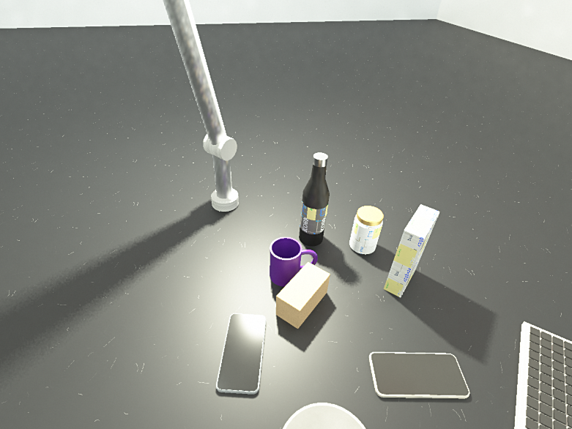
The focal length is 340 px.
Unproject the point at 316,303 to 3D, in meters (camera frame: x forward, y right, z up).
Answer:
(0.685, 0.061, -0.179)

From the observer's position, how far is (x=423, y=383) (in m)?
0.572

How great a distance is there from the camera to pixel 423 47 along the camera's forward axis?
2.449 meters

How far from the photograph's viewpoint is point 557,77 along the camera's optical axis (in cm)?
201.2

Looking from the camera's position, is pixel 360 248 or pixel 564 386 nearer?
pixel 564 386

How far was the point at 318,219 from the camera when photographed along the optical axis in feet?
2.542

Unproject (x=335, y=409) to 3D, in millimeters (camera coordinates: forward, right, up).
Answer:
(508, 73, -291)

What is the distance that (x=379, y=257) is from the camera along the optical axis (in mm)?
808

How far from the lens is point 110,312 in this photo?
0.664 m

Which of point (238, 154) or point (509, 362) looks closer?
point (509, 362)

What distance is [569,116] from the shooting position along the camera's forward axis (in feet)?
5.056

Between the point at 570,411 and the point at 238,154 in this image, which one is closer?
the point at 570,411

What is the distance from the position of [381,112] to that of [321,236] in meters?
0.897

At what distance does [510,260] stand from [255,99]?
118.0cm

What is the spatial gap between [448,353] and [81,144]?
123.2cm

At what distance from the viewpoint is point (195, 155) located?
1.138 metres

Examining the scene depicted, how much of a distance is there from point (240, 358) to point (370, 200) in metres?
0.585
